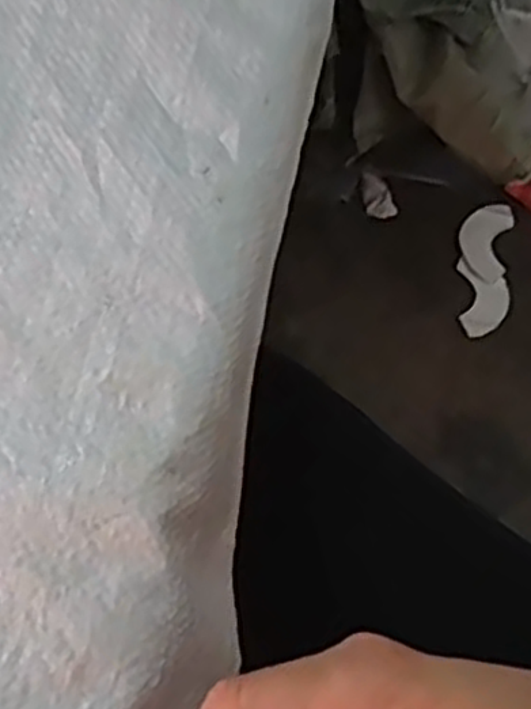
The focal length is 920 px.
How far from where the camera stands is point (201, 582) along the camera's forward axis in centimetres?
30.8

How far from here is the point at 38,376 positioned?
297 millimetres

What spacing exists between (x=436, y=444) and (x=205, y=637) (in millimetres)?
817

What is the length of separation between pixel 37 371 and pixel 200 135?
4.26 inches

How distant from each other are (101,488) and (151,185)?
11.1 centimetres

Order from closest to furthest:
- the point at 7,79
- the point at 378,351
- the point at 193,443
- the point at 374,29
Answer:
1. the point at 193,443
2. the point at 7,79
3. the point at 374,29
4. the point at 378,351

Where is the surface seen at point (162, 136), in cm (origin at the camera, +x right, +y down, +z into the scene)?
(-3.8, -7.9, 33.6)

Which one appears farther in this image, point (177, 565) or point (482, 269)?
point (482, 269)

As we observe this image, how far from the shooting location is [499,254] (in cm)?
117.0

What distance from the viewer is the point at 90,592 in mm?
272

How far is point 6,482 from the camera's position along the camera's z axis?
0.916 ft

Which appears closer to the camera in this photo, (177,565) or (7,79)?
(177,565)

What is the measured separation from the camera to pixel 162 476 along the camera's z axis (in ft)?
0.949

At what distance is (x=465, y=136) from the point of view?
98.0 centimetres

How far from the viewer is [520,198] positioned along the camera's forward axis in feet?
3.936

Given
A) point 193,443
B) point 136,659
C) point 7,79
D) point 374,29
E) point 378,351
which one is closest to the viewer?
point 136,659

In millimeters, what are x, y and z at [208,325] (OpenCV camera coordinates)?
(-20, -10, 313)

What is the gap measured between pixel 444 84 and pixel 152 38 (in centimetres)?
67.3

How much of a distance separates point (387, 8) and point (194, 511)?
746mm

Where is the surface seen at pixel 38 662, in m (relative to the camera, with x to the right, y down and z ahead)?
(-0.066, 0.089, 0.261)

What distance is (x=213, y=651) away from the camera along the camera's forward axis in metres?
0.304

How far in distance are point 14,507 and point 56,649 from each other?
45 millimetres

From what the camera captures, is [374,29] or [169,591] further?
[374,29]
